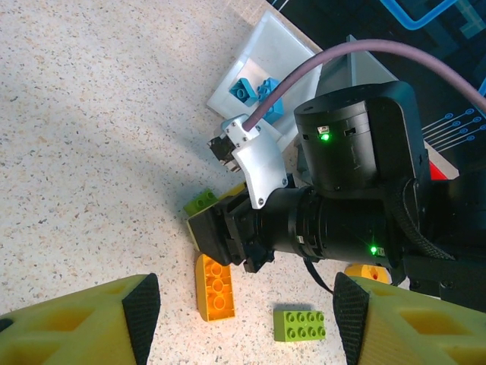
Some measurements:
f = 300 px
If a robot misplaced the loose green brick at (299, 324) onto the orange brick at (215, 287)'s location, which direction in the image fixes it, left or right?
right
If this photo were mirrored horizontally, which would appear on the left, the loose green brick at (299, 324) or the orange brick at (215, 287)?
the loose green brick
